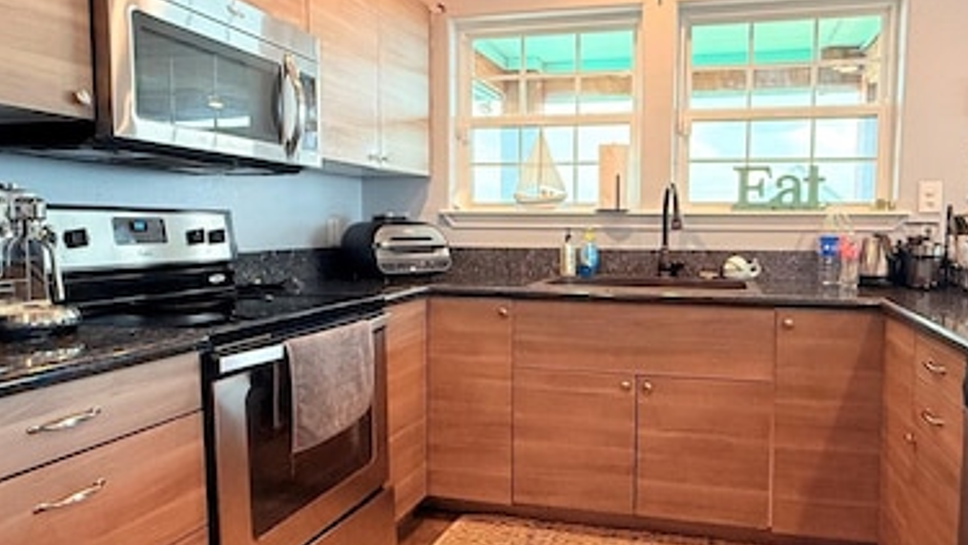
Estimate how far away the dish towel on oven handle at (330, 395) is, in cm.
175.7
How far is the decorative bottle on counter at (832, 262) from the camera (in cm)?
266.8
